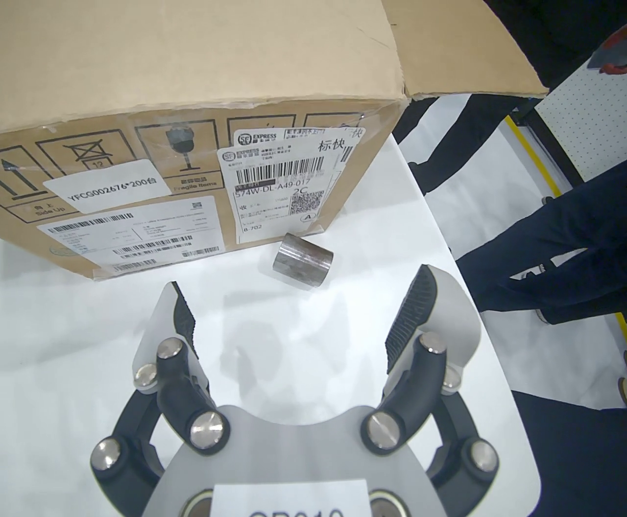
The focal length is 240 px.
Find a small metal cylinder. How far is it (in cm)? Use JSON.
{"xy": [301, 261], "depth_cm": 21.2}
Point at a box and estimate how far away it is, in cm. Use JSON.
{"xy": [155, 139], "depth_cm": 9.6}
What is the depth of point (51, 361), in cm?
17.8
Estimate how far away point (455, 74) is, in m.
0.127
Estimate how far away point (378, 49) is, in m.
0.113
